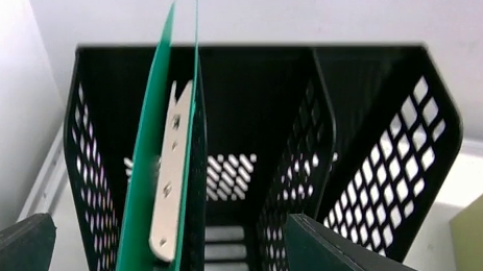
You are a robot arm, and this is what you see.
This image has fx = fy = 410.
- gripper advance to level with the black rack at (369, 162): 157 millimetres
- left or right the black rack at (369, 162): right
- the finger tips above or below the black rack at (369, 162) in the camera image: below
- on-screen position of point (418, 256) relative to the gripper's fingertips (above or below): below
